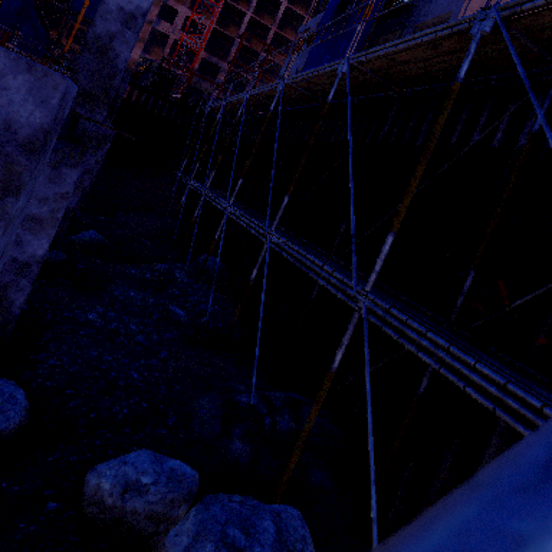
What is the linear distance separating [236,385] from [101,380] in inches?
87.8

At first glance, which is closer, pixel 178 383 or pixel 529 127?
pixel 529 127

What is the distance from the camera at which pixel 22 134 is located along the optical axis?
2.26 meters

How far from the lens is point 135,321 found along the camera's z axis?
9862 mm

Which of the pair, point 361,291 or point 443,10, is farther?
point 443,10

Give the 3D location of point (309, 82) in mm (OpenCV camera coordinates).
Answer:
(920, -5198, 11740)

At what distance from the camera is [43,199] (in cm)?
689

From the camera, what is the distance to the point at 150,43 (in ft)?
204

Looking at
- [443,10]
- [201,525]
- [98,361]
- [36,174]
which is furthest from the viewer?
[443,10]

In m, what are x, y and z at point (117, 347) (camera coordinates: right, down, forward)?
(-2.77, 1.20, 8.50)

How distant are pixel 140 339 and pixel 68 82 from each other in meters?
7.08

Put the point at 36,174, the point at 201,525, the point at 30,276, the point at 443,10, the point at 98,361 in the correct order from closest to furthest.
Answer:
the point at 36,174 → the point at 201,525 → the point at 30,276 → the point at 98,361 → the point at 443,10

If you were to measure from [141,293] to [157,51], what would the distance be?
204 ft

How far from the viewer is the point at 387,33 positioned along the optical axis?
22538mm

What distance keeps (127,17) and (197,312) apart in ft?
22.5

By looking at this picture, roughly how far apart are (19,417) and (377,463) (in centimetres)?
494

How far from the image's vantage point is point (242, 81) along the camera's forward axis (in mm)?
67391

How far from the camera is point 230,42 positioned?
64.3m

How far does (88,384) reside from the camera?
6.99m

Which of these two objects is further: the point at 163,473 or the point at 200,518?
the point at 163,473

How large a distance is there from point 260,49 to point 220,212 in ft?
185

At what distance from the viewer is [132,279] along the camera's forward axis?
40.6 feet

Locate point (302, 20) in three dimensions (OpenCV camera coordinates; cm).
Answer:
(409, -3884, 6549)
